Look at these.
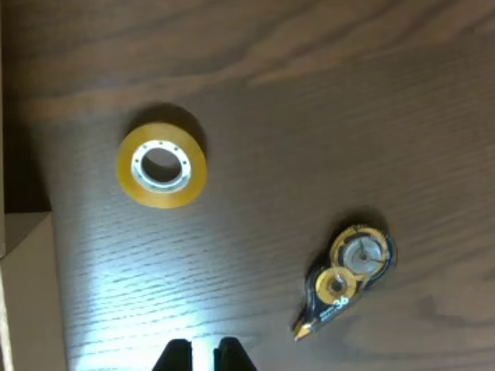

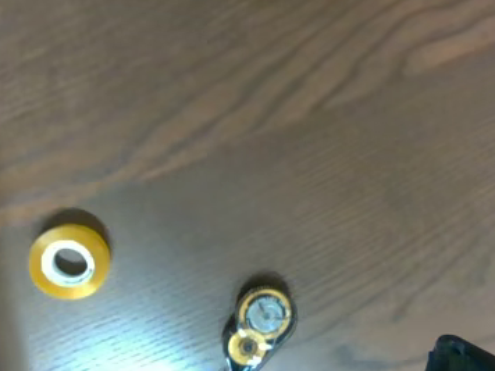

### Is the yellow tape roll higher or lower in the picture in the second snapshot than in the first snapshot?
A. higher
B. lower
B

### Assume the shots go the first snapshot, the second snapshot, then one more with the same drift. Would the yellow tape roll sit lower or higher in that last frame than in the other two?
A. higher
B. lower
B

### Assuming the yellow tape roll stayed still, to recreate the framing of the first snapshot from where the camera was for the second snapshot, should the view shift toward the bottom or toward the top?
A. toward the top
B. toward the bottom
B

